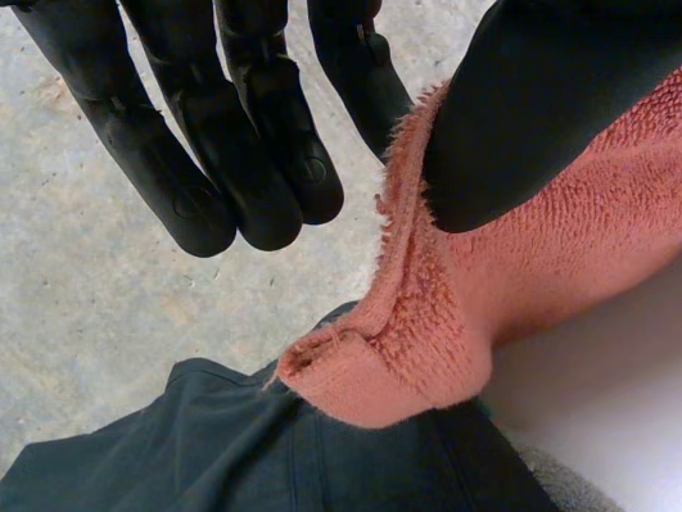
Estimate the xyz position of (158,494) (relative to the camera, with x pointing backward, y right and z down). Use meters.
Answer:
(-0.225, -0.083, 0.109)

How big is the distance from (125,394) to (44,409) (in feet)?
0.279

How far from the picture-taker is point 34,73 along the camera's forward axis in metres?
0.502

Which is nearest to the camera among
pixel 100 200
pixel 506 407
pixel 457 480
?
pixel 457 480

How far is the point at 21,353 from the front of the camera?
527mm

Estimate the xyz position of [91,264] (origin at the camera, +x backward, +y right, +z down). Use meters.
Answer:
(-0.537, -0.271, 0.010)

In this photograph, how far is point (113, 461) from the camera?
0.266 m

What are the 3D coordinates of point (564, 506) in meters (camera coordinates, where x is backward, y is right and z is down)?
(-0.201, 0.088, 0.099)

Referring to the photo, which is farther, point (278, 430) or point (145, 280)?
point (145, 280)

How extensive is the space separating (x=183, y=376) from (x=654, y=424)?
9.33 inches

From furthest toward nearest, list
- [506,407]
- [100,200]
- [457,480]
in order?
[100,200]
[506,407]
[457,480]

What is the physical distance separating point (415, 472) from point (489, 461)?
3.3 cm

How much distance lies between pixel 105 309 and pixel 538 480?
0.480 m

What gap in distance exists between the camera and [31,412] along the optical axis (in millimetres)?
538

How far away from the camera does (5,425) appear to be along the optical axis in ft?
1.746

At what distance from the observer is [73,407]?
550 millimetres

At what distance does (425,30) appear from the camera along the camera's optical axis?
63.6 centimetres

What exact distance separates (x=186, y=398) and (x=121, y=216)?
0.334 metres

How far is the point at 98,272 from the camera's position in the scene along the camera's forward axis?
540mm

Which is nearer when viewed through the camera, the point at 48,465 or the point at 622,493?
the point at 622,493

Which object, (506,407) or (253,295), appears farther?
(253,295)

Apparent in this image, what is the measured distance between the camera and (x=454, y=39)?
646 millimetres

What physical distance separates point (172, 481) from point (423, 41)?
583 mm
